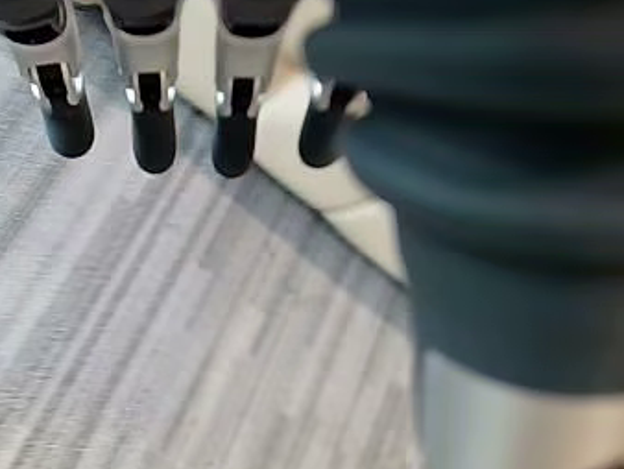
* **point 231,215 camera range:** 77.6 centimeters
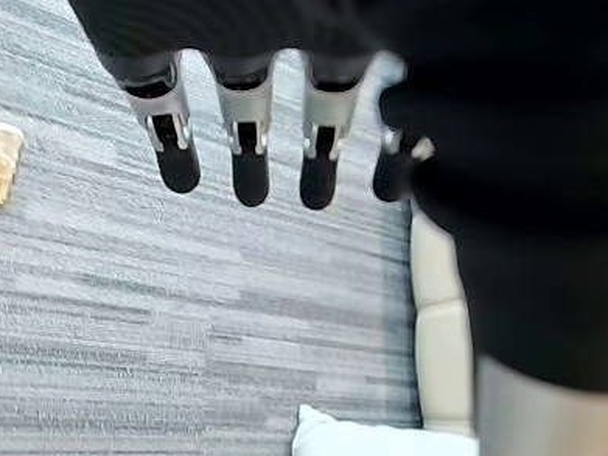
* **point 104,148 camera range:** 70.7 centimeters
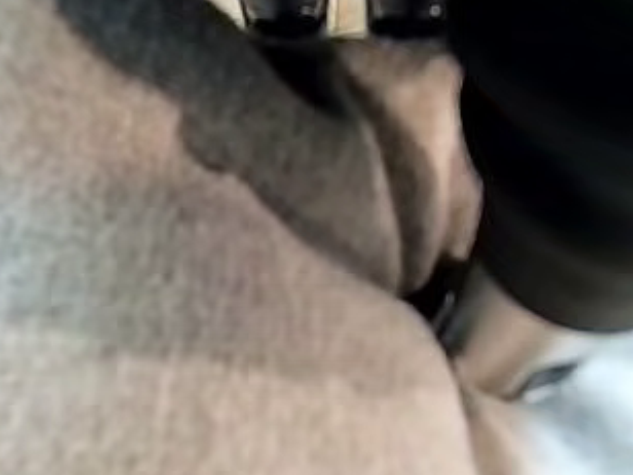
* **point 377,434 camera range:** 8.0 centimeters
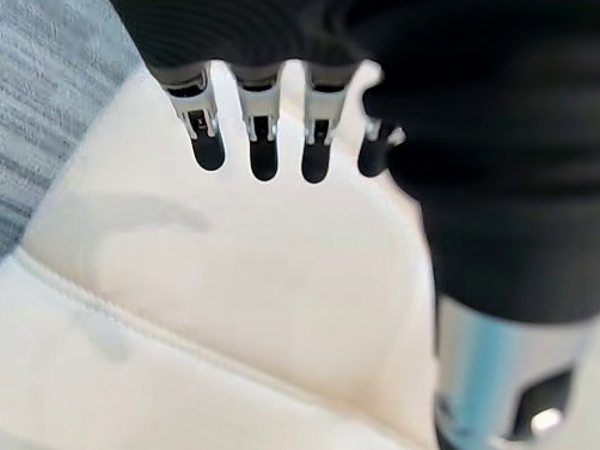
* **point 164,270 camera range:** 24.3 centimeters
